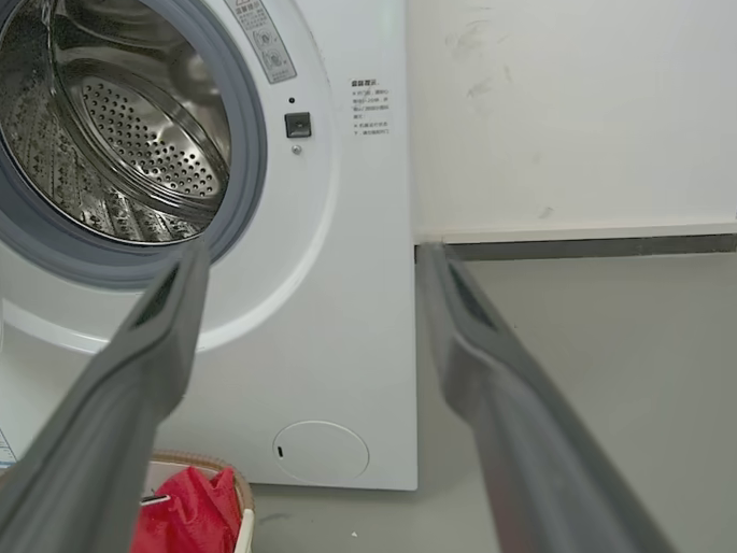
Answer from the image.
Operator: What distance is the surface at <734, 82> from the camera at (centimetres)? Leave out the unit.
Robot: 98.1
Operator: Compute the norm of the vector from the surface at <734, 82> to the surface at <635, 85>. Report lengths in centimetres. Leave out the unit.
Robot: 16.7
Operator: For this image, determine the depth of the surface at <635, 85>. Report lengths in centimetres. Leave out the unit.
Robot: 98.9
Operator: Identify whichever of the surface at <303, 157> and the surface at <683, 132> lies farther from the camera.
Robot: surface at <683, 132>
